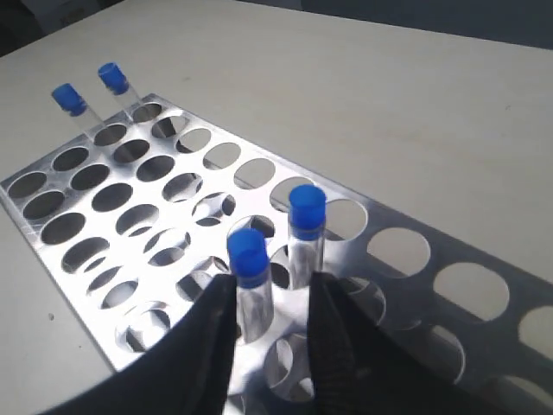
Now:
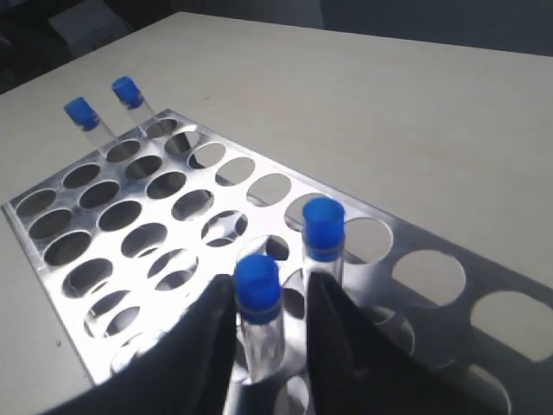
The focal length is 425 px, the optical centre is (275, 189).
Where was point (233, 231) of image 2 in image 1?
[219, 209]
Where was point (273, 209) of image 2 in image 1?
[259, 192]
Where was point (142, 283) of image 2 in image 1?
[137, 259]
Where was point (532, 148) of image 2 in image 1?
[496, 133]
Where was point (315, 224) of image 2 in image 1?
[300, 208]
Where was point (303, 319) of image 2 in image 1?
[287, 289]
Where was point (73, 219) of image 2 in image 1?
[66, 200]
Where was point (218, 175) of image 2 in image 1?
[205, 159]
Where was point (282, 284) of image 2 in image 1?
[270, 258]
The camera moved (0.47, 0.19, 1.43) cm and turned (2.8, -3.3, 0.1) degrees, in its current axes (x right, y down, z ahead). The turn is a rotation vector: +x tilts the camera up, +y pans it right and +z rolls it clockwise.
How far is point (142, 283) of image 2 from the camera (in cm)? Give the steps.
In image 1: (137, 259)
Lens distortion: small
Corrected for the turn = (137, 259) rotated by (-2.8, 3.3, -0.1) degrees = (163, 279)
Parallax in x = 163 − 142 = 21 px
Pixels from centre = 163 − 275 = -112 px
Depth = (focal length × move right − pixels from centre × move ahead) ÷ parallax = (425 × 0.47 − (-112) × 1.43) ÷ 21 = (199.75 − (-160.16)) ÷ 21 = 359.91 ÷ 21 = 17.1 cm
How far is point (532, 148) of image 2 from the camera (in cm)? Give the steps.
In image 1: (496, 133)
Lens distortion: small
Corrected for the turn = (496, 133) rotated by (-2.8, 3.3, -0.1) degrees = (527, 152)
Parallax in x = 527 − 532 = -5 px, too small to triangulate
Depth ≈ 29.7 cm
